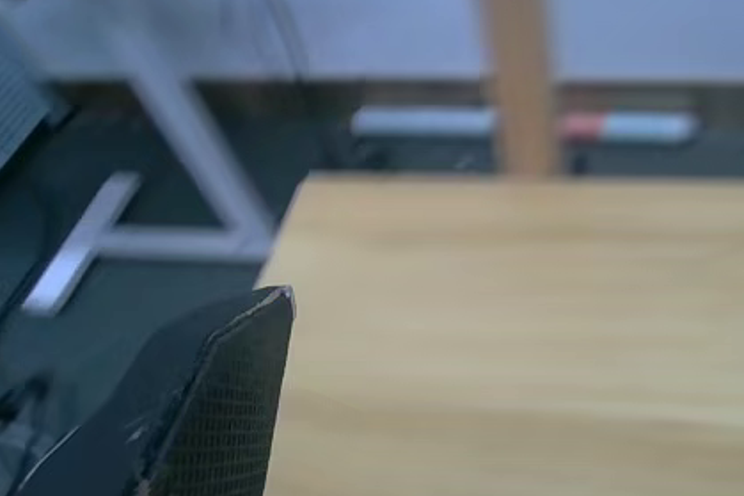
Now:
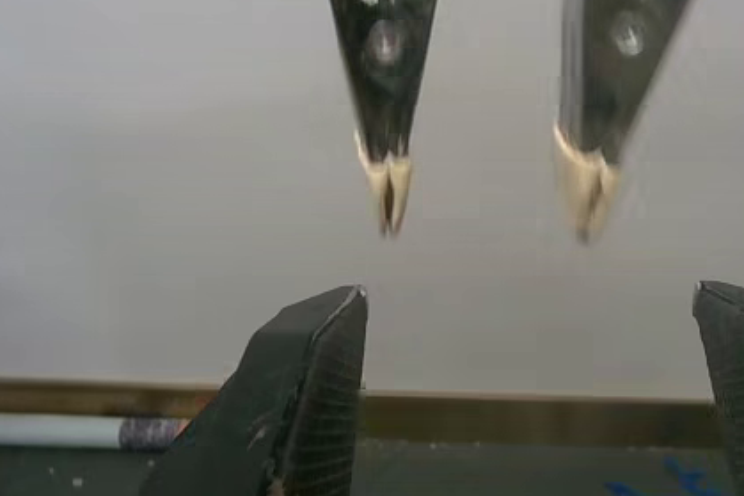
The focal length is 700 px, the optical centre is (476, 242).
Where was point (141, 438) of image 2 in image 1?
hidden
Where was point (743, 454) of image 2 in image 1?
on the gripper
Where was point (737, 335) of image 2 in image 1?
on the gripper
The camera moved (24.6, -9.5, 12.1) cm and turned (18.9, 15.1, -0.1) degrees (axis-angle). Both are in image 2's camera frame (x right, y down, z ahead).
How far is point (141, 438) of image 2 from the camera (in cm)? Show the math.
In image 1: hidden, so can't triangulate
Estimated depth ~ 101.2 cm
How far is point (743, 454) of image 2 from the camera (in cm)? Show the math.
In image 1: it moves with the camera, so can't triangulate
Estimated depth ~ 8.9 cm
